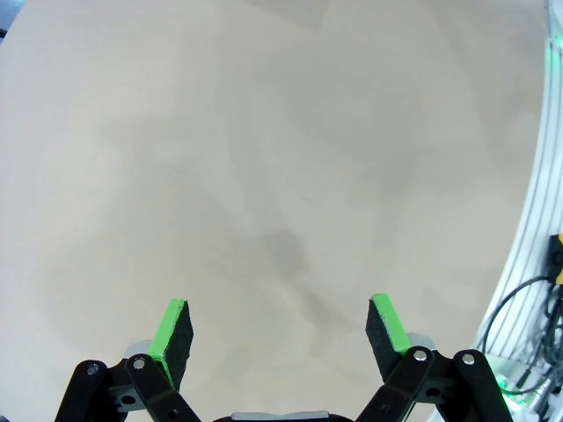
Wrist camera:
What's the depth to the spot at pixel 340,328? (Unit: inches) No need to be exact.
Approximately 10in.
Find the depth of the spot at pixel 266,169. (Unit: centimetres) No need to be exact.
Depth: 24cm.
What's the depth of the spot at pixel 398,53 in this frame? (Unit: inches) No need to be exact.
I'd say 9in.
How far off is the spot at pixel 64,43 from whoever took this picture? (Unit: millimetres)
I'd estimate 226mm.
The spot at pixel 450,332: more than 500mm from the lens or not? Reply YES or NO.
NO
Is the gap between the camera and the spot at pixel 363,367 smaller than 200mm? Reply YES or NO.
NO
